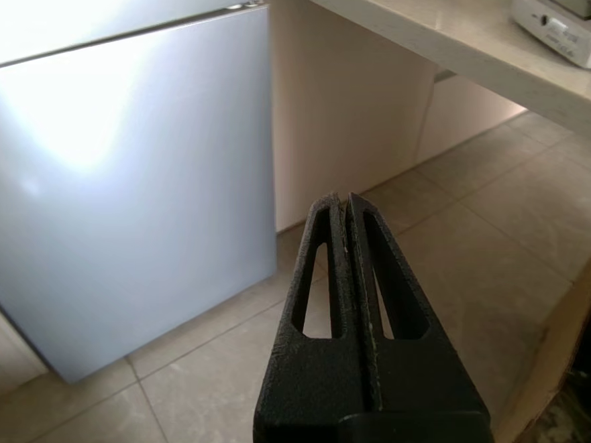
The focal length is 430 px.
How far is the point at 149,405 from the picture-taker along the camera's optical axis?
1.050 metres

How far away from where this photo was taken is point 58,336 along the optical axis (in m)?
0.939

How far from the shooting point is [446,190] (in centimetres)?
156.6

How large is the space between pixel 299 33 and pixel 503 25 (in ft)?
1.573

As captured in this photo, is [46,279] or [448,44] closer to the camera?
[448,44]

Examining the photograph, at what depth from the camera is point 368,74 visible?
3.744 ft

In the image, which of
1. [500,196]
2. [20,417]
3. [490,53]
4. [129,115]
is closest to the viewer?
[490,53]

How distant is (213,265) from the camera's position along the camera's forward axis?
109.4 centimetres

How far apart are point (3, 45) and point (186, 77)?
0.871 feet

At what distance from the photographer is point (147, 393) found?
1067 millimetres

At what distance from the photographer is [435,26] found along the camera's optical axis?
22.37 inches

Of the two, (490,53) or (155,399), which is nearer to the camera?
(490,53)

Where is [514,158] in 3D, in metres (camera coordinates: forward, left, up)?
(1.697, -0.867, 0.251)

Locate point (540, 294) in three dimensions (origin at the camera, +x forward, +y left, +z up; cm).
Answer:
(126.1, -72.1, -21.5)

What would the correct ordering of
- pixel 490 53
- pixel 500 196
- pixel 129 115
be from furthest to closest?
pixel 500 196, pixel 129 115, pixel 490 53

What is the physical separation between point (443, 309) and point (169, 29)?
0.989m

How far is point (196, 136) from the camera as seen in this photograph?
2.771ft

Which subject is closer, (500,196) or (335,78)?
(335,78)

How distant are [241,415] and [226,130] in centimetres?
66.0

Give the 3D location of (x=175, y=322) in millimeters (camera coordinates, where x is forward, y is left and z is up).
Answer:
(1140, 312, -260)

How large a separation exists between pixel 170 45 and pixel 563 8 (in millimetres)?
561

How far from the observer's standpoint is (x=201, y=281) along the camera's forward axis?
1.109 metres

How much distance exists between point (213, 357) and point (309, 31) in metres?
0.826
